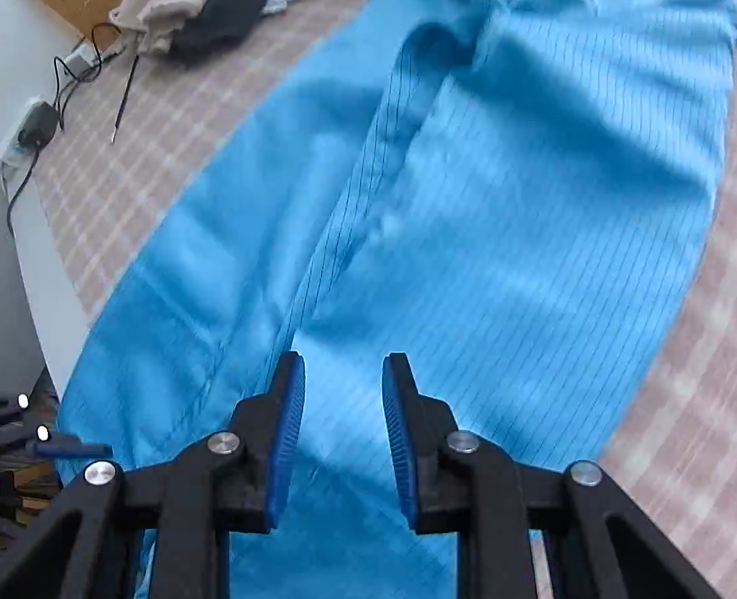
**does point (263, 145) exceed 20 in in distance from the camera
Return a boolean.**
false

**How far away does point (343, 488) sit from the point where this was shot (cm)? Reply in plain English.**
The camera sees point (343, 488) at a depth of 16.7 cm.

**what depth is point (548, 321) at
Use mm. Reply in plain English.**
From the viewpoint of this photo, point (548, 321) is 152 mm away.

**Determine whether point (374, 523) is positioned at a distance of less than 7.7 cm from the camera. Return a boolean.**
false

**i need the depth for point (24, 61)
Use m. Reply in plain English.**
The depth of point (24, 61) is 0.391 m.

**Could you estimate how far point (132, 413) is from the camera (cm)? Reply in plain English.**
The camera is separated from point (132, 413) by 21.7 cm.

